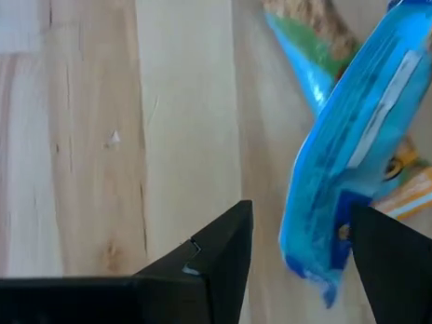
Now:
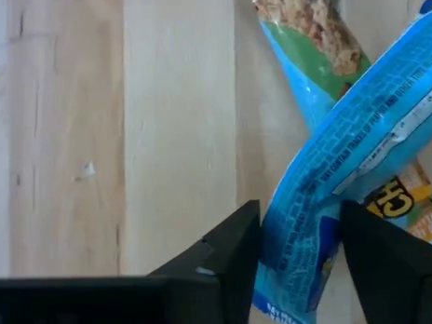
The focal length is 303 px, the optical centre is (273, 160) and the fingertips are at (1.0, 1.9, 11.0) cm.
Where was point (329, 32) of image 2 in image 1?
[326, 22]
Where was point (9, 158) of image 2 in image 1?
[49, 130]
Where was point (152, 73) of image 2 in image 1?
[163, 52]
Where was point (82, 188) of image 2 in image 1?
[110, 154]
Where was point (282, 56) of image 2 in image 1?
[285, 42]
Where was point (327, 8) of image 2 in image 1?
[323, 2]
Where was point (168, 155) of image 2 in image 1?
[182, 125]
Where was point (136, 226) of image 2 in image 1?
[157, 186]
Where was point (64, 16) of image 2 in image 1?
[85, 6]
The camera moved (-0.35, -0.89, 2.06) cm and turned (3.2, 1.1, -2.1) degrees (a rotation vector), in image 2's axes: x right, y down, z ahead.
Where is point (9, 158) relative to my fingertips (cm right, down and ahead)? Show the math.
Match in image 1: (49, 130)
Lens distortion: small
Corrected for the turn = (49, 130) rotated by (-3.2, -1.1, 2.1) degrees = (42, 138)
Disparity in x = 42 - 9 = 33 px
Pixels from centre = 42 - 273 = -231 px
Depth = (focal length · move right - pixels from centre · move ahead) / disparity = (303 · (-0.35) - (-231) · 2.06) / 33 = (-106.05 - (-475.86)) / 33 = 369.81 / 33 = 11.2 cm
Right of the camera = (x - centre x) · depth / focal length = (9 - 273) · 11.2 / 303 = -9.8 cm
Down from the camera = (y - centre y) · depth / focal length = (158 - 160) · 11.2 / 303 = -0.1 cm
From the fingertips = (right, down, depth) - fingertips = (-9.8, -0.1, 11.2) - (1.0, 1.9, 11.0) = (-10.8, -2.0, 0.2) cm
Would the fingertips close on that exact spot? no
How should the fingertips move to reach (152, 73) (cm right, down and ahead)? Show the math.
Match in image 1: (163, 52)
Lens distortion: small
Corrected for the turn = (163, 52) rotated by (-3.2, -1.1, 2.1) degrees = (162, 66)
Disparity in x = 162 - 152 = 10 px
Pixels from centre = 162 - 273 = -111 px
Depth = (focal length · move right - pixels from centre · move ahead) / disparity = (303 · (-0.35) - (-111) · 2.06) / 10 = (-106.05 - (-228.66)) / 10 = 122.61 / 10 = 12.3 cm
Right of the camera = (x - centre x) · depth / focal length = (152 - 273) · 12.3 / 303 = -4.9 cm
Down from the camera = (y - centre y) · depth / focal length = (73 - 160) · 12.3 / 303 = -3.5 cm
From the fingertips = (right, down, depth) - fingertips = (-4.9, -3.5, 12.3) - (1.0, 1.9, 11.0) = (-5.9, -5.4, 1.3) cm
Would the fingertips close on that exact spot? no
